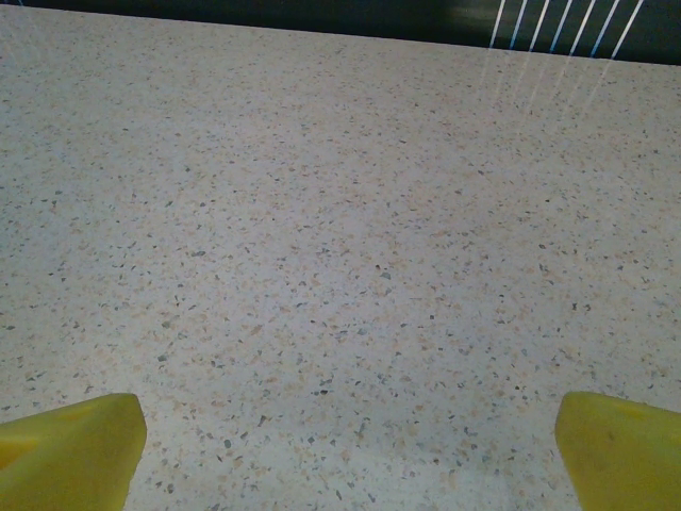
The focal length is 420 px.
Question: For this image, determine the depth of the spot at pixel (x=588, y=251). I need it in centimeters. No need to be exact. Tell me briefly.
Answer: Maybe 23 cm.

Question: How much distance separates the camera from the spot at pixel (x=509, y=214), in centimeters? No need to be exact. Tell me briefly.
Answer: Around 25 cm.

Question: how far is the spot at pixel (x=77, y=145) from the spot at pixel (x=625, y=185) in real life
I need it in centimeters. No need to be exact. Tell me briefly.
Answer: Close to 37 cm.

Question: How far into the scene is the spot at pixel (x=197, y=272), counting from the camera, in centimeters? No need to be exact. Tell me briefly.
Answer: Approximately 22 cm.

